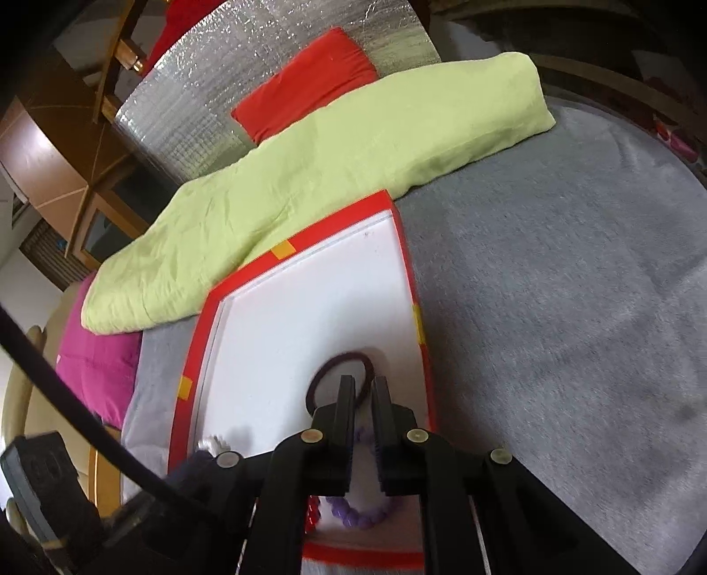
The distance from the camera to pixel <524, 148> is 8 inches.
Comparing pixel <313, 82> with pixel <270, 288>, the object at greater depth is pixel <313, 82>.
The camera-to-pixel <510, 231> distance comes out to 7 inches.
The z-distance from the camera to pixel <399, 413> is 4 inches.
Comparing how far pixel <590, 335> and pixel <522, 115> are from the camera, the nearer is pixel <590, 335>.
